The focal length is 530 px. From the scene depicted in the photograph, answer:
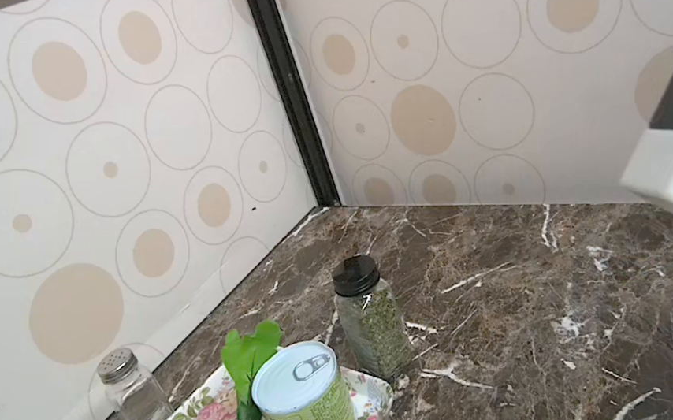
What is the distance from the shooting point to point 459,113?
745mm

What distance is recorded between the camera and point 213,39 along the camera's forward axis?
2.498 ft

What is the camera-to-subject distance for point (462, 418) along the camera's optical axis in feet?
1.406

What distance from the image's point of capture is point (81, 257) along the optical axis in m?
0.615

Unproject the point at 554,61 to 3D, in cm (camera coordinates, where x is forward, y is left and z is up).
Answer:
(64.1, -27.0, 17.2)

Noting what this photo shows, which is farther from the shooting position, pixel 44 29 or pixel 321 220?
pixel 321 220

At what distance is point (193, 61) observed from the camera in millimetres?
735

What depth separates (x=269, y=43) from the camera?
0.825 meters

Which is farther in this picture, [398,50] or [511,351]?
[398,50]

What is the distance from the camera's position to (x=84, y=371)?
0.616 meters

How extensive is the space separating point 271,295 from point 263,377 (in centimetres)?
23.7

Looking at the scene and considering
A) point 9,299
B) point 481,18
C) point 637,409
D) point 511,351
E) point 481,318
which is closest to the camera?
point 637,409

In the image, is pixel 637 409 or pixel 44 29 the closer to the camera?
pixel 637 409

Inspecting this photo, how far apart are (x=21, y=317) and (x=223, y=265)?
0.866 ft

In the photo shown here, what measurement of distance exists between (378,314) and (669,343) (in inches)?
9.59

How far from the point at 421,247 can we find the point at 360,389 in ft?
0.754

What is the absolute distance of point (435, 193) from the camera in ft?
2.724

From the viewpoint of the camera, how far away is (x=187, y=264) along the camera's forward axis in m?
0.729

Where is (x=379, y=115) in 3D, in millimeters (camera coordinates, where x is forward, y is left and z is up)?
(816, -68, 136)

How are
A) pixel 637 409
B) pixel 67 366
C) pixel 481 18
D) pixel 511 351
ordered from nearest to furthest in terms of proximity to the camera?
pixel 637 409, pixel 511 351, pixel 67 366, pixel 481 18

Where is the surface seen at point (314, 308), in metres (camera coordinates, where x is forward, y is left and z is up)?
(0.633, 0.024, -0.111)

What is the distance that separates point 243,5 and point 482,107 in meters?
0.381

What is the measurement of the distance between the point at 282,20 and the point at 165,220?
1.123ft
